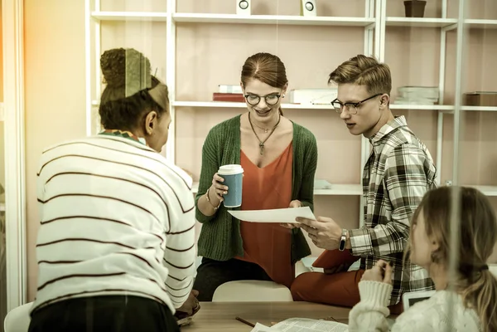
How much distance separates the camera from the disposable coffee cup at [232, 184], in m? approximately 2.472m
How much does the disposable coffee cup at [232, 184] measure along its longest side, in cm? approximately 12.9cm
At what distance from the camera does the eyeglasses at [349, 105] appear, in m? approximately 2.574m
